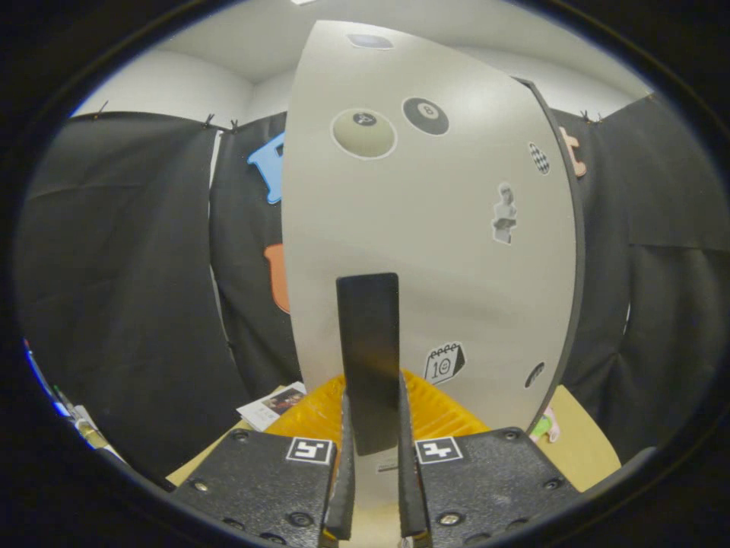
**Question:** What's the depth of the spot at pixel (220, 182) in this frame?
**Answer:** 83.7 cm

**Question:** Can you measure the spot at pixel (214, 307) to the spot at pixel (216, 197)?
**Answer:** 51.4 cm

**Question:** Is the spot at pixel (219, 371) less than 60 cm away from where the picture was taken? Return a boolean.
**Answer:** false

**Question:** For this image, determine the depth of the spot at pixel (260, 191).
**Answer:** 82.4 cm

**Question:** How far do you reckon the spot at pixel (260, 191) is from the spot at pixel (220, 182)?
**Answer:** 23.2 cm

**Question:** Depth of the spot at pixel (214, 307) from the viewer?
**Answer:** 82.3 cm

